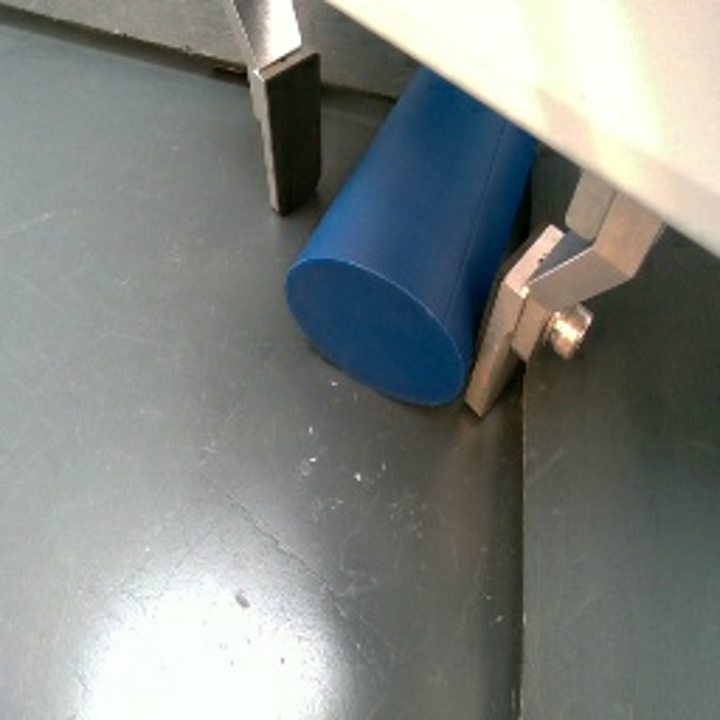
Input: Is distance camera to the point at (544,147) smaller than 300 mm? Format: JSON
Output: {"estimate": true}
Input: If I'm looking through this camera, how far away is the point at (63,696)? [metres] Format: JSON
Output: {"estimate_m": 0.094}
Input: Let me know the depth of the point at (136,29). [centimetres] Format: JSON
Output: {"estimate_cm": 20.9}
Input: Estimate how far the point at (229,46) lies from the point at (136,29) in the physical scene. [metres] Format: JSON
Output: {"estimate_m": 0.048}
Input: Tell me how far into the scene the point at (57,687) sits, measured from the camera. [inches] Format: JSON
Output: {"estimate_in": 3.7}
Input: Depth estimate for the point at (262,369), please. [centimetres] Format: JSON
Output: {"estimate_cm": 13.4}
